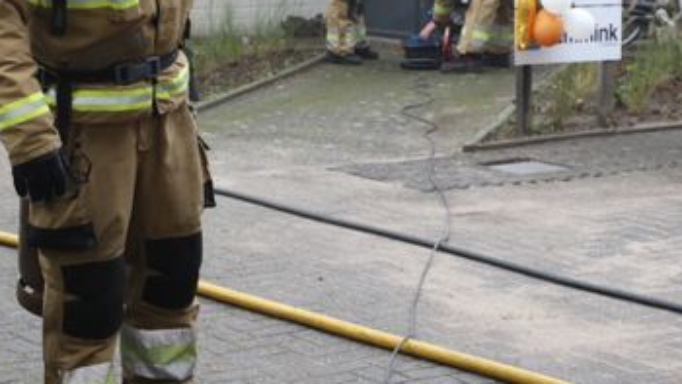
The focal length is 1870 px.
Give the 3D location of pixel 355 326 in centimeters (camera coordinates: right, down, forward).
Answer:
(6, 52, 730)

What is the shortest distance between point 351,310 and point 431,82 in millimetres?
7466

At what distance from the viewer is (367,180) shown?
35.8 ft

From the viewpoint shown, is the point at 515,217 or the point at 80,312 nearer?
the point at 80,312

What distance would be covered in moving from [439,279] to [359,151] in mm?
3861

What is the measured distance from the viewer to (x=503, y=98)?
1397 cm

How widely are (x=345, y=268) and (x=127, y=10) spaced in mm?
3189

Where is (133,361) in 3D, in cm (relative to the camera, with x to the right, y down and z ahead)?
(-66, 54, 603)

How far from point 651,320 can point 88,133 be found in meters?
2.98

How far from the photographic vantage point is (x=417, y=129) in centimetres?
1298

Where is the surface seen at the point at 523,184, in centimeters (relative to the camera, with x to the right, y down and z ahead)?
(106, -5, 1088)

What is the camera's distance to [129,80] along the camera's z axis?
561cm

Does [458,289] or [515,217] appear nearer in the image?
[458,289]

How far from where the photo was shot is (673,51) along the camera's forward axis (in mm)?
14453

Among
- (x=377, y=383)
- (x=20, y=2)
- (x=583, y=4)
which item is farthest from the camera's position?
(x=583, y=4)

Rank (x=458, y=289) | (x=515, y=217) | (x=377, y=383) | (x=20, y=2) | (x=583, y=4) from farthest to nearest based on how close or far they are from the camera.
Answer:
(x=583, y=4) > (x=515, y=217) > (x=458, y=289) > (x=377, y=383) > (x=20, y=2)

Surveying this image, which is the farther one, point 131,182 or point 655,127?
point 655,127

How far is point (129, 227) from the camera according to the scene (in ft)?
19.4

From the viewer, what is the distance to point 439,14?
1549 centimetres

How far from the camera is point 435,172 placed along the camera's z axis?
11236 mm

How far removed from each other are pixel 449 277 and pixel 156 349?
2.66 m

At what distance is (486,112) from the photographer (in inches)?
529

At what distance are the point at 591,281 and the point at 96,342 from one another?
320 cm
